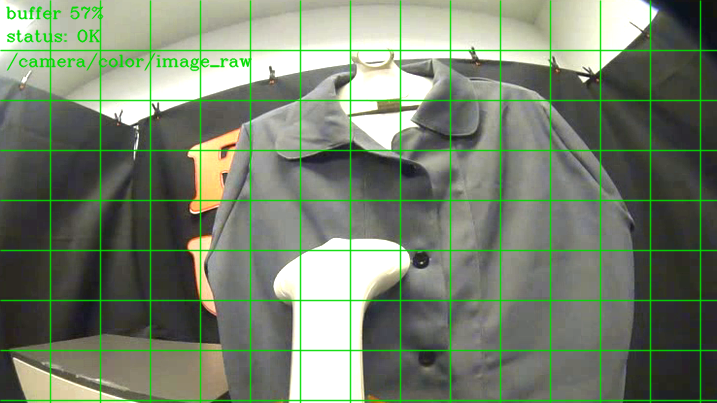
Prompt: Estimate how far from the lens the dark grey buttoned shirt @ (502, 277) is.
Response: Roughly 245 mm

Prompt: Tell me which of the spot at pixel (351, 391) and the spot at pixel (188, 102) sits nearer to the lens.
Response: The spot at pixel (351, 391)

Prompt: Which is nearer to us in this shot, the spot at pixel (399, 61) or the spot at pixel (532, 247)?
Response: The spot at pixel (532, 247)

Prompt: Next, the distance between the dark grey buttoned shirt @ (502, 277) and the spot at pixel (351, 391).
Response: Roughly 194 mm

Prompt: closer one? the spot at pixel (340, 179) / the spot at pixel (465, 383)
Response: The spot at pixel (465, 383)

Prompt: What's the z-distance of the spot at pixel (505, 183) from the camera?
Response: Roughly 285 mm

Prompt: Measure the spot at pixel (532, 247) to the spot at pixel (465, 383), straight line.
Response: Roughly 145 mm

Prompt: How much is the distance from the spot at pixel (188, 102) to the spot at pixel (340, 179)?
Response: Roughly 1269 mm

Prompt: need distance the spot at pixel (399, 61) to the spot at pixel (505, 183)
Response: Roughly 1048 mm

